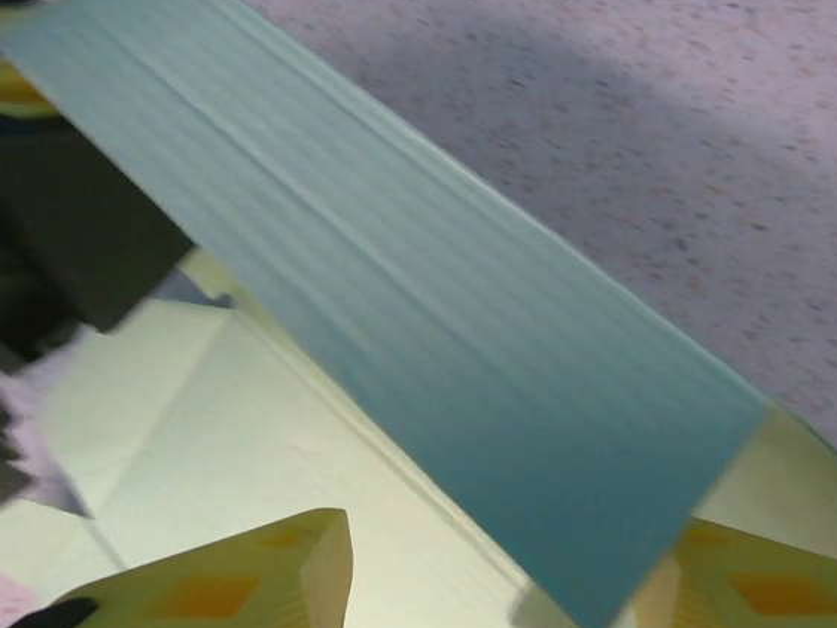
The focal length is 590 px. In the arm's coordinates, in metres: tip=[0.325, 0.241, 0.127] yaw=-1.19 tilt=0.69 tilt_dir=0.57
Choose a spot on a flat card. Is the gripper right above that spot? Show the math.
Flat card: pixel (224, 421)
Spot straight below the gripper: (538, 488)
Error right in the image ≈ -0.124 m
Error up in the image ≈ 0.025 m
Image right, in the arm's axes = (cos(yaw), sin(yaw)) = (cos(-1.19), sin(-1.19)) = (0.372, -0.928)
Image up, in the arm's axes = (-sin(yaw), cos(yaw)) = (0.928, 0.372)
Move = error right * image right + error up * image up = -0.124 * (0.372, -0.928) + 0.025 * (0.928, 0.372) = (-0.023, 0.124) m
Goal = tip + move = (0.325, 0.241) + (-0.023, 0.124) = (0.302, 0.365) m
Distance to move = sqrt((-0.023)^2 + 0.124^2) = 0.126 m
Lined up (within 0.02 m)? 0.126 >= 0.02, so no
